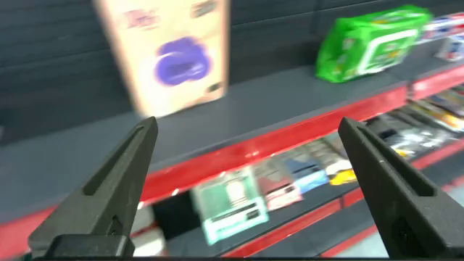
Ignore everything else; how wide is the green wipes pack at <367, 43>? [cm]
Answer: 10.6 centimetres
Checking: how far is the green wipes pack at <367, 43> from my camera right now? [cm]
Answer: 40.0 centimetres
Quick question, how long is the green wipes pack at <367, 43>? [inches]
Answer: 7.4 inches
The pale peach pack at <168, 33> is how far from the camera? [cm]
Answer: 31.6 centimetres
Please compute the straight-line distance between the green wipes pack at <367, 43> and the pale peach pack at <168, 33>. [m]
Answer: 0.326 metres
